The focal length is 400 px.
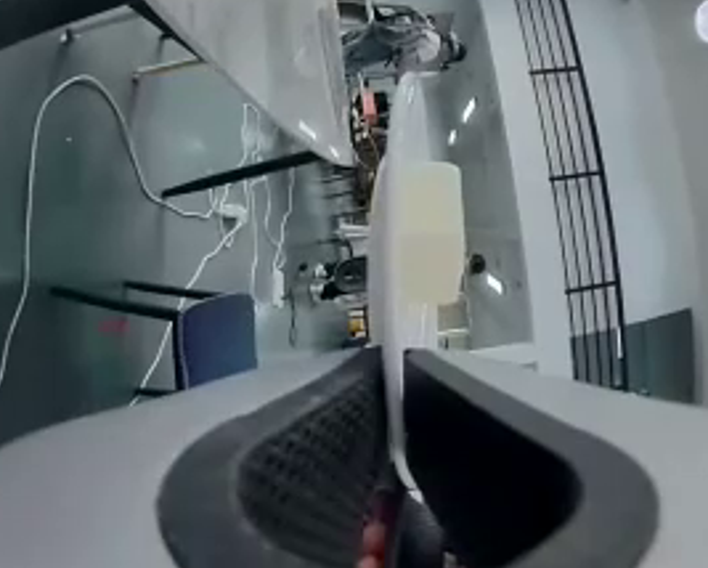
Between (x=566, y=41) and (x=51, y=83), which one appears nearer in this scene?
(x=51, y=83)

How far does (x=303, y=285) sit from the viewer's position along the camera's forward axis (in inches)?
143.53

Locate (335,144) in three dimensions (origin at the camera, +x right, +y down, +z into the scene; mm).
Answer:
(-58, -395, 1106)

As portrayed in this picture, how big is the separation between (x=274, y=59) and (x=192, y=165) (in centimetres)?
134.5

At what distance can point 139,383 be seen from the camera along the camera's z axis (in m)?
1.377

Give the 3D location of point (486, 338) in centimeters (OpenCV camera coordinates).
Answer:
(230.0, 102.8, 709.3)

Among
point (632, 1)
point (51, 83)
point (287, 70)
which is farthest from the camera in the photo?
point (632, 1)

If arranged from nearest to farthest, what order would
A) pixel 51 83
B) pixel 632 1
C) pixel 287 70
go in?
1. pixel 287 70
2. pixel 51 83
3. pixel 632 1

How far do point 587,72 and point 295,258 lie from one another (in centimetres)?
504.4

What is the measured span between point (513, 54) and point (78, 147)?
574.5cm

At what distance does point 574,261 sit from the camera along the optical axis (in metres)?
5.349

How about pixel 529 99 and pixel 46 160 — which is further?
pixel 529 99

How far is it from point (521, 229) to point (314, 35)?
5121 millimetres

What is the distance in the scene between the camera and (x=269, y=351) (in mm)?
2732

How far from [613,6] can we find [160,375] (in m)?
7.262

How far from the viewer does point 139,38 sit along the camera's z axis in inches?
49.34

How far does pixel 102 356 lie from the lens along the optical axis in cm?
120.5

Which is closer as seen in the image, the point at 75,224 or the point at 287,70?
the point at 287,70

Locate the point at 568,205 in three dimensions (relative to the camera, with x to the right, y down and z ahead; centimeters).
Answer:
(306.9, -97.7, 521.0)

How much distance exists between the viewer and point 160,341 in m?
1.508

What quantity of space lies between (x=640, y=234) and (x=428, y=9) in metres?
5.121

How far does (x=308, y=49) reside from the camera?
2.654ft

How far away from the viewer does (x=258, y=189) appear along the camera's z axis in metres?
2.643
